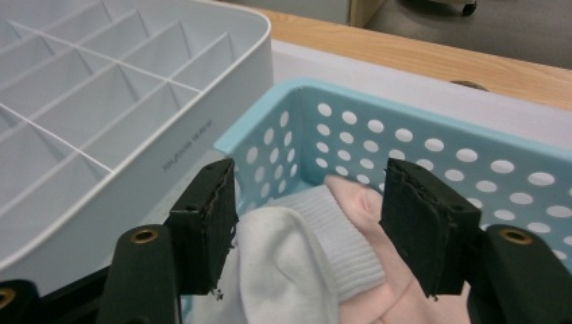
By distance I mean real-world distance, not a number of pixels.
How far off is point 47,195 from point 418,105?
0.935 feet

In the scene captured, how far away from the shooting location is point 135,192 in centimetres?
15.4

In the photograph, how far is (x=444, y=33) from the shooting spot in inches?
54.16

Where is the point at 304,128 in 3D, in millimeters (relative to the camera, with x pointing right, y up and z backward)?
(12, 21, -183)

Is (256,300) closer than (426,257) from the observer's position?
No

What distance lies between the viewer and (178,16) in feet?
0.917

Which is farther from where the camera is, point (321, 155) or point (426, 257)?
point (321, 155)

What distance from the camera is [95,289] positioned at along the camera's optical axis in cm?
6.3

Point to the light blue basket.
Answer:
[432, 145]

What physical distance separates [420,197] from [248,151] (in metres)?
0.089

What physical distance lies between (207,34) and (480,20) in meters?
1.639

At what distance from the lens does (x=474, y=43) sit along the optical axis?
4.267 ft

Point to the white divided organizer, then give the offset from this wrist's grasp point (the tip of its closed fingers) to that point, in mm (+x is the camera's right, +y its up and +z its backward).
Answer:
[87,107], offset (-169, 53, -122)

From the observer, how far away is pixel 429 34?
137.6 cm

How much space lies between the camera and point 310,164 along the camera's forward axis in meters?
0.205

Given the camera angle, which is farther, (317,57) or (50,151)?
(317,57)

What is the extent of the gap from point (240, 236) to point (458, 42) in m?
1.538

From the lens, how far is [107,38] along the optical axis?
0.944 feet

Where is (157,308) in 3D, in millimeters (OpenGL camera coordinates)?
(-21, -24, -49)
